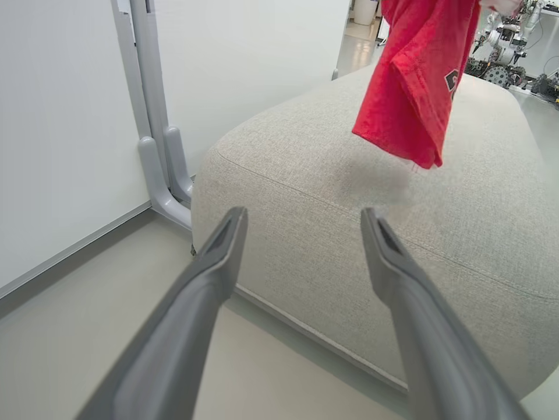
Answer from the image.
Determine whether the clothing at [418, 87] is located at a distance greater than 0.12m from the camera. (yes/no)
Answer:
yes
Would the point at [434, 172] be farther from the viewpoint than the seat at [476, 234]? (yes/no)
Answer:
yes
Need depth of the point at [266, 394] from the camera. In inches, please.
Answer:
18.8
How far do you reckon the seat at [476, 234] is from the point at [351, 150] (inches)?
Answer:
7.6
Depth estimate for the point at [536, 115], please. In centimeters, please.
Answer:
211.3
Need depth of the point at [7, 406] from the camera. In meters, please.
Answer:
0.424
